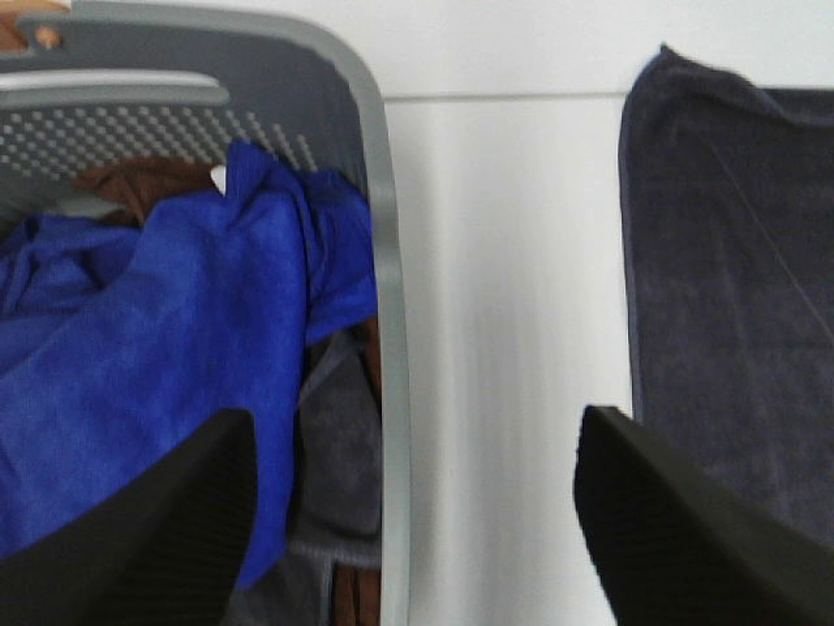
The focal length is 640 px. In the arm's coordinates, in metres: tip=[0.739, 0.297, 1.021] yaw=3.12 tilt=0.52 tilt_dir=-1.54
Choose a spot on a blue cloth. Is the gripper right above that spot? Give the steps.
Blue cloth: pixel (158, 339)
Spot straight below the gripper: (416, 418)
Offset right in the image ≈ -0.125 m
Offset up in the image ≈ 0.031 m
Image right, in the arm's axes = (cos(yaw), sin(yaw)) = (cos(3.12), sin(3.12)) = (-1.000, 0.022)
Image up, in the arm's axes = (-sin(yaw), cos(yaw)) = (-0.022, -1.000)
Move = offset right × image right + offset up × image up = -0.125 × (-1.000, 0.022) + 0.031 × (-0.022, -1.000) = (0.124, -0.034) m
Goal = tip + move = (0.739, 0.297) + (0.124, -0.034) = (0.863, 0.263) m
Length of the move = √(0.124² + (-0.034)²) = 0.129 m
Lined up (within 0.02 m)? 0.129 ≥ 0.02, so no
